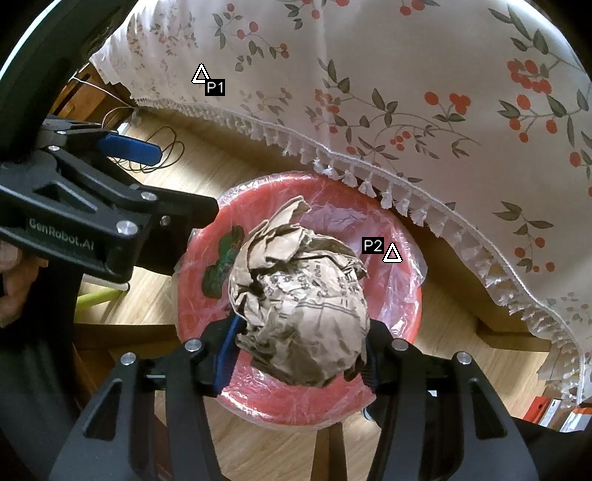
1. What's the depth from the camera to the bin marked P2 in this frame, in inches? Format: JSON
{"answer_in": 9.8}
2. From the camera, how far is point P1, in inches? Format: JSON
{"answer_in": 9.4}
